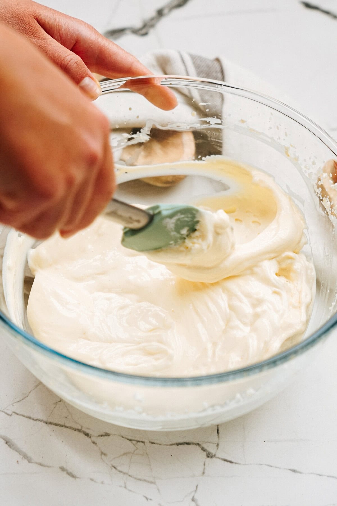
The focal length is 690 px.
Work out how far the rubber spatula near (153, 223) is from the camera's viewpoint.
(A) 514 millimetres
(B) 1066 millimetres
A
